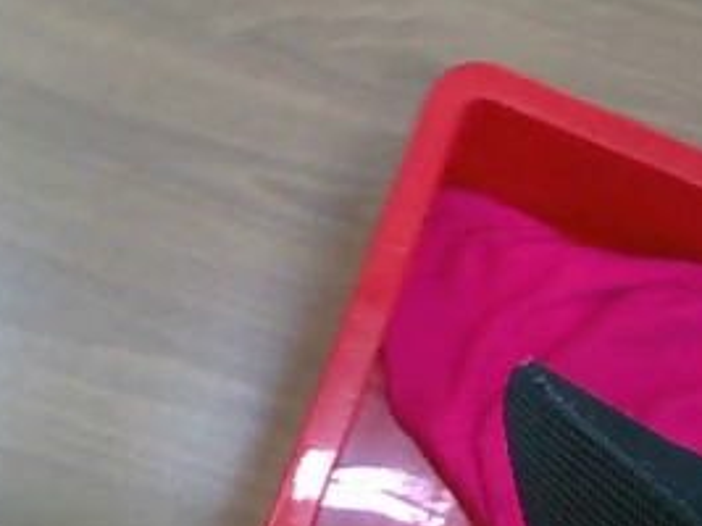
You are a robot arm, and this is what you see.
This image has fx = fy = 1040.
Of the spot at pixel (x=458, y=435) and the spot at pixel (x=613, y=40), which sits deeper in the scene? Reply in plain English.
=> Looks like the spot at pixel (x=613, y=40).
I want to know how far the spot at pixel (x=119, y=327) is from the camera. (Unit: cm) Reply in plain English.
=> Maybe 38.6 centimeters.
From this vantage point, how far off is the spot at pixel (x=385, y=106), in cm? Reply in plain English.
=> Close to 42.8 centimeters.
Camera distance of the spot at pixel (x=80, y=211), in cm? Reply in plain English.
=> Looks like 39.2 centimeters.
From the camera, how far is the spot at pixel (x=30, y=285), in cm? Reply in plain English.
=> The depth is 38.2 centimeters.
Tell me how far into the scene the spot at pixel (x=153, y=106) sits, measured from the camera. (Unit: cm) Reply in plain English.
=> It's 40.8 centimeters away.
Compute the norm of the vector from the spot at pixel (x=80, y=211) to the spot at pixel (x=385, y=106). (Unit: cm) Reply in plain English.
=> I get 13.1 centimeters.
